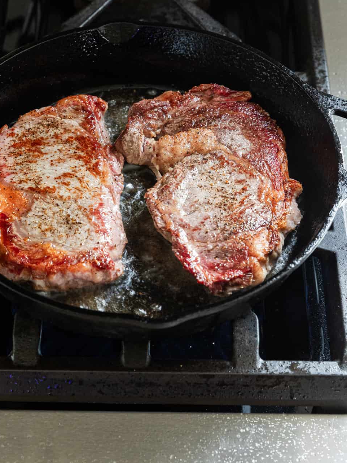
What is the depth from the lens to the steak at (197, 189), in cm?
81.0
